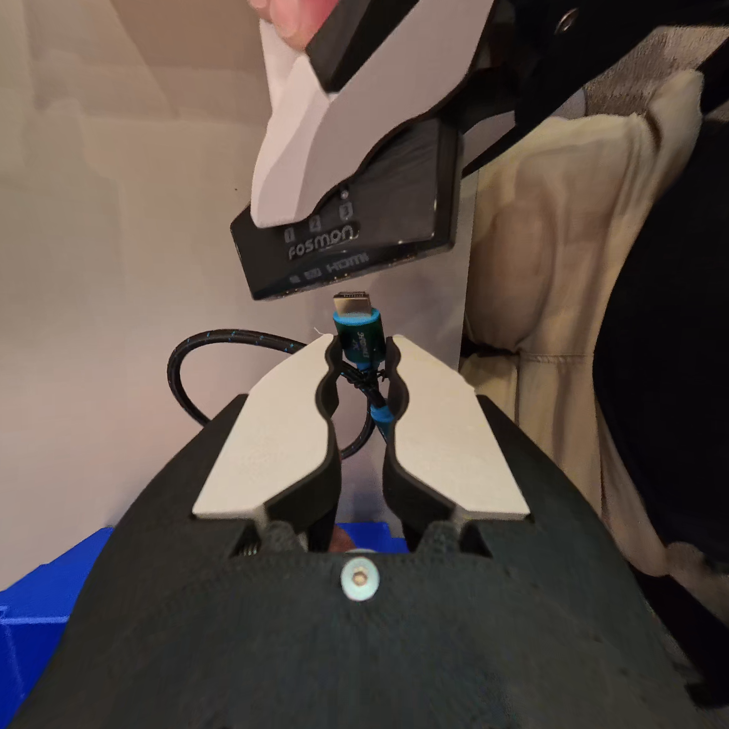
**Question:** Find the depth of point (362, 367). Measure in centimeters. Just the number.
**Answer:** 13.9

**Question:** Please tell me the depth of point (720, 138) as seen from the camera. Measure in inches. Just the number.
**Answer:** 8.2

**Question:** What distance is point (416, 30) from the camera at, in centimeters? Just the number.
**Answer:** 6.9

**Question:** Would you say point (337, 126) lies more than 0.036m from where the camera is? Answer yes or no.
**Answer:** Yes

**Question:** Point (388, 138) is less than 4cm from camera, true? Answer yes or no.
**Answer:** No

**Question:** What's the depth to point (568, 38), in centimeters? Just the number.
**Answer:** 8.5

